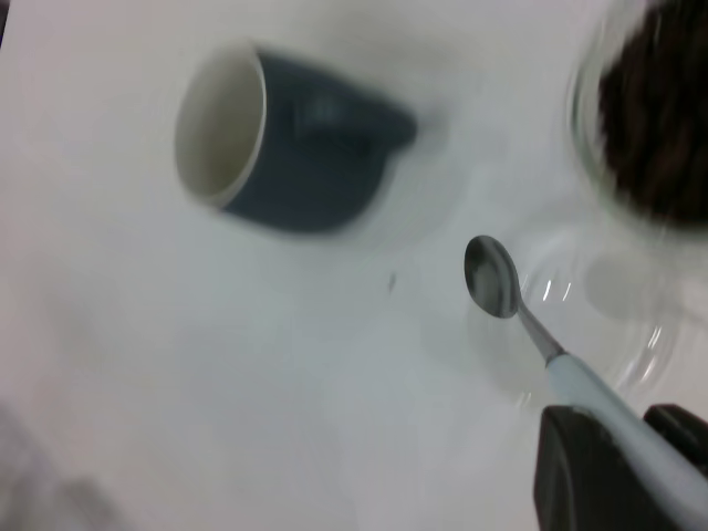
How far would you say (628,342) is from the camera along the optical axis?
10.79 inches

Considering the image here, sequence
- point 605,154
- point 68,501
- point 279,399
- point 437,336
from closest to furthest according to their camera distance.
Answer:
point 605,154 → point 437,336 → point 279,399 → point 68,501

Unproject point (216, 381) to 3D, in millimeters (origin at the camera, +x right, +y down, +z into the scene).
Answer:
(-89, 74, 455)

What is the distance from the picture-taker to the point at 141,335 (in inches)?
20.65

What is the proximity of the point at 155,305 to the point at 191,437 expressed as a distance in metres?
0.107

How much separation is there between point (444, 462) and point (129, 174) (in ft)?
1.199

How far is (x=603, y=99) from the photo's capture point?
0.723ft

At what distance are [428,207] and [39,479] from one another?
47.6 cm

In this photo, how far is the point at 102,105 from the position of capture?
59.9 centimetres

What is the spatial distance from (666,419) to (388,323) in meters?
0.244

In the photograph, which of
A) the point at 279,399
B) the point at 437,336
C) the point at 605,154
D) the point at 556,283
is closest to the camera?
the point at 605,154

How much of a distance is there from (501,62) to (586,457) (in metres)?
0.257

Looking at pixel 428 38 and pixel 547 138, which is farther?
pixel 428 38

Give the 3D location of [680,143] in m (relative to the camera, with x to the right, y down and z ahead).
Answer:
(0.101, -0.039, 0.205)

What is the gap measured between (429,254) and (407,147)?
6.0cm

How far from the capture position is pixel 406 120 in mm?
323

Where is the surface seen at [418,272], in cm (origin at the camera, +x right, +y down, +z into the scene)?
(3.7, 0.1, 34.8)

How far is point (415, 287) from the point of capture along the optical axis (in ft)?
1.144

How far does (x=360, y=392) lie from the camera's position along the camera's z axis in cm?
36.8

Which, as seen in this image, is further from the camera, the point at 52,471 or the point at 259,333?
the point at 52,471

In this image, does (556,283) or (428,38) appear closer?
(556,283)

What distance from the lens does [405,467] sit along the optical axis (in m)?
0.344

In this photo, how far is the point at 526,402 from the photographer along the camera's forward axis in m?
0.302
